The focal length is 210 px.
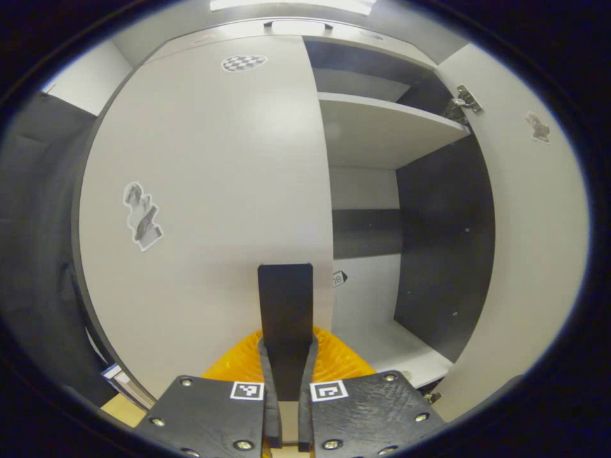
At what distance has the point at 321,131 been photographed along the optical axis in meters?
0.149

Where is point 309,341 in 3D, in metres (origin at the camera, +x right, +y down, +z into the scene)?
(0.004, 0.076, 0.103)

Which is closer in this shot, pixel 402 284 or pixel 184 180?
pixel 184 180

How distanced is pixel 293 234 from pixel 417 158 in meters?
0.358

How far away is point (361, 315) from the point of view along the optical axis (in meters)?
0.438

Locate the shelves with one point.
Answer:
[388, 127]

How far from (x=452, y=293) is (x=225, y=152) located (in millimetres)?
401

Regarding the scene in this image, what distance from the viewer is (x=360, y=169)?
425 millimetres

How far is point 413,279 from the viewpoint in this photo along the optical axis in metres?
0.398

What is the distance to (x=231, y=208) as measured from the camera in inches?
5.45

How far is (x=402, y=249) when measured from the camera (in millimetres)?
444

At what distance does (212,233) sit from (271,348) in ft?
0.324

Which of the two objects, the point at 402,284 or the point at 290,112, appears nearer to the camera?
the point at 290,112

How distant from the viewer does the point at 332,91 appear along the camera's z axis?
0.360 m

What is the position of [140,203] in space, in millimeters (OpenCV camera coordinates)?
(-134, -24, 126)

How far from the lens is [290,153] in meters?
0.145

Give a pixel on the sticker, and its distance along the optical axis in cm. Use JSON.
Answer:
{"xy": [141, 215], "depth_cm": 12.6}

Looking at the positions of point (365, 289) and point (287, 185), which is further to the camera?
point (365, 289)

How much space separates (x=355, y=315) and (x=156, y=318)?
1.387 ft
